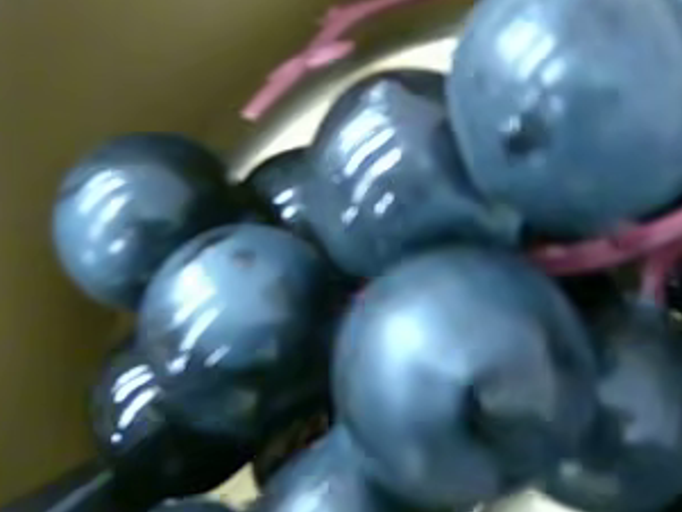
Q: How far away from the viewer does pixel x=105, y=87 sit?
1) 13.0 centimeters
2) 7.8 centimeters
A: 1) 13.0 centimeters
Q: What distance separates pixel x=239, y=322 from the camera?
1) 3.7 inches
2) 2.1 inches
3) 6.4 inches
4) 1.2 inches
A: 1) 3.7 inches
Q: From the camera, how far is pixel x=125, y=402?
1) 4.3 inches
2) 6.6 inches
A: 1) 4.3 inches
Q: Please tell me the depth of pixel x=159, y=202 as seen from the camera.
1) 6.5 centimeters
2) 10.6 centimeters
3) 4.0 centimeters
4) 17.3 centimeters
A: 2) 10.6 centimeters
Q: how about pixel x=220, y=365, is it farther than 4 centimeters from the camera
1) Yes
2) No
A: 1) Yes
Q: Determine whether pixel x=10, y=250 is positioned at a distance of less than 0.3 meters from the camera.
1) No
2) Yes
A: 2) Yes
